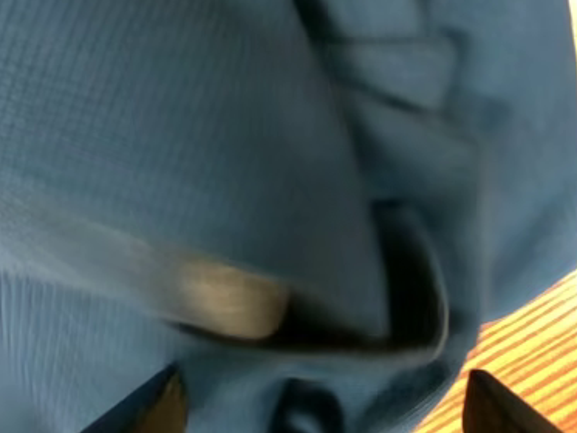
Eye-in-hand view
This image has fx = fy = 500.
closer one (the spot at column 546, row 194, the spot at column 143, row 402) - the spot at column 143, row 402
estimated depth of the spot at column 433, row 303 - 18.2 centimeters
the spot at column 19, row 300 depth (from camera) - 18.0 centimeters
